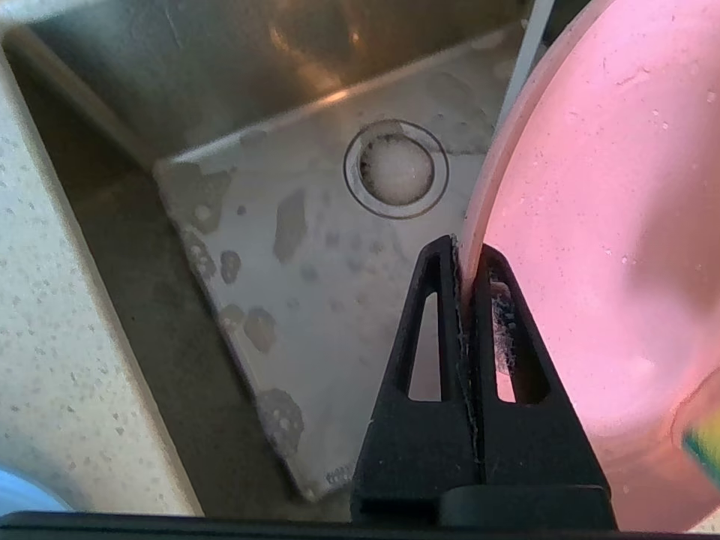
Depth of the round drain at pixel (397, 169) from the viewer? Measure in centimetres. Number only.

54.8

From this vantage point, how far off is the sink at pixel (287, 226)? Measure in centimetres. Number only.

52.6

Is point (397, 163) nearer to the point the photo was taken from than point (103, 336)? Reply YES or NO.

NO

